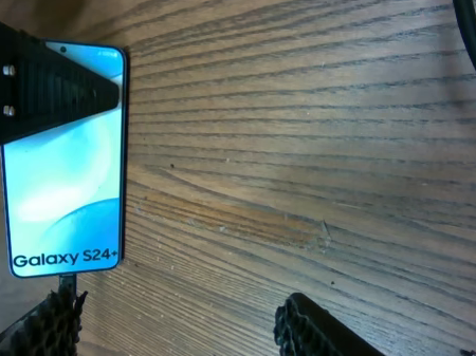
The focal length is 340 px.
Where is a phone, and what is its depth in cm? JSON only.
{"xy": [62, 164], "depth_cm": 23.1}
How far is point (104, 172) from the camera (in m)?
0.24
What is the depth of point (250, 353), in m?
0.21
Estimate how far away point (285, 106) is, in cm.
17.2
